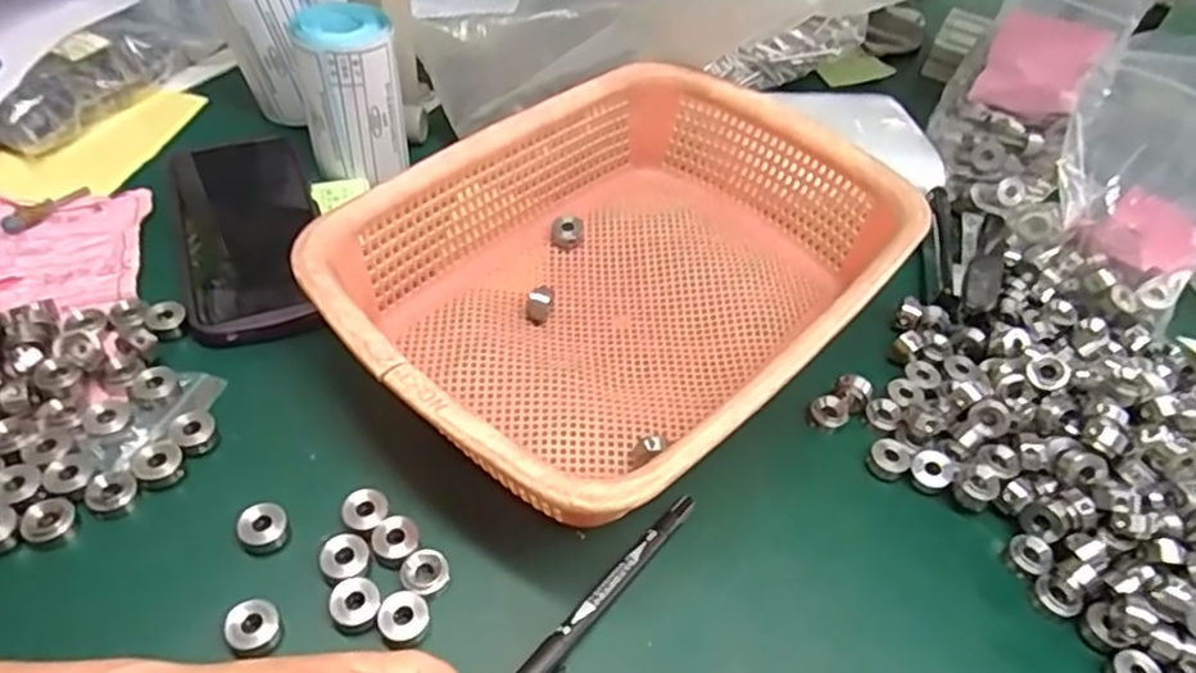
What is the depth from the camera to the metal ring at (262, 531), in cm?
32.5
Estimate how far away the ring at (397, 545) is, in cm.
32.5
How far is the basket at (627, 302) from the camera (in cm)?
40.7
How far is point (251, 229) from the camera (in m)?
0.446
